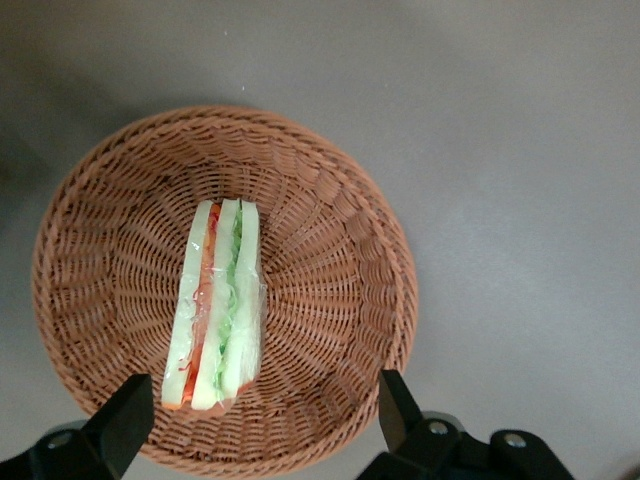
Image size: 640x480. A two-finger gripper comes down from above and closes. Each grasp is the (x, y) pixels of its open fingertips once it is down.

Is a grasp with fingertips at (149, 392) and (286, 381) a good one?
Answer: Yes

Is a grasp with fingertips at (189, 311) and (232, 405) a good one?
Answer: No

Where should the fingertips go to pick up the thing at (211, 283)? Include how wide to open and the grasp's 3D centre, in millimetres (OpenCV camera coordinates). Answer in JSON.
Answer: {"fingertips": [[159, 363], [264, 356]], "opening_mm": 67, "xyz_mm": [-70, 72, 242]}

